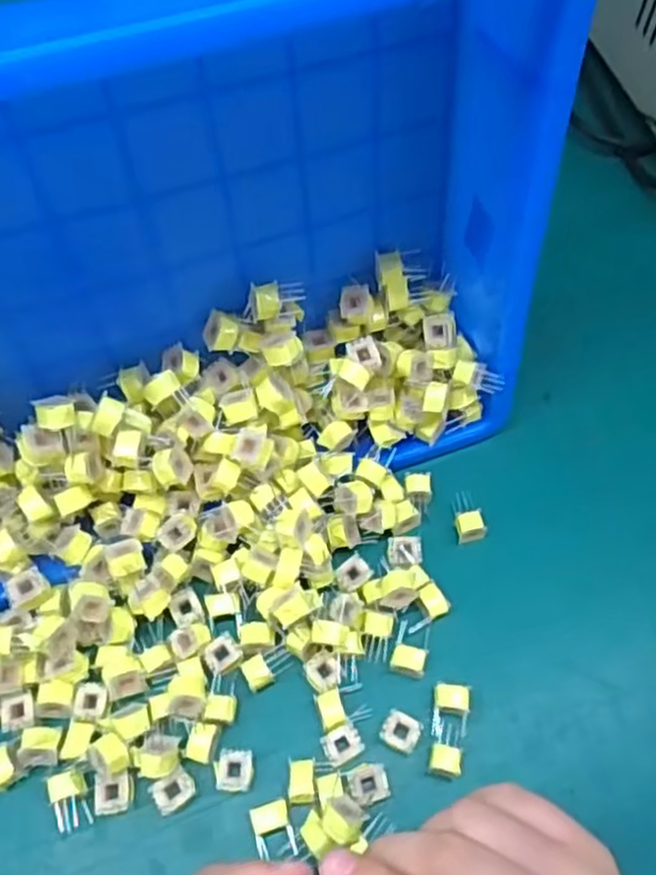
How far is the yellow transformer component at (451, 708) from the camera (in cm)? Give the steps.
Opposite edges: (451, 683), (451, 737)
Real size ≈ 2.5 cm
Size in the image = 737 - 683 = 54 px
Focal length ≈ 740 px
Depth = focal length · real size / size in the image = 740 · 2.5 / 54 = 34.3 cm
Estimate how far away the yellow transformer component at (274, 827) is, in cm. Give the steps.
Opposite edges: (267, 802), (283, 860)
Real size ≈ 2.5 cm
Size in the image = √((283 - 267)² + (860 - 802)²) = 60 px
Depth = focal length · real size / size in the image = 740 · 2.5 / 60 = 30.8 cm
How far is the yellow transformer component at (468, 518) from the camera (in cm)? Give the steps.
Opposite edges: (461, 492), (473, 542)
Real size ≈ 2.6 cm
Size in the image = √((473 - 461)² + (542 - 492)²) = 51 px
Depth = focal length · real size / size in the image = 740 · 2.6 / 51 = 37.7 cm
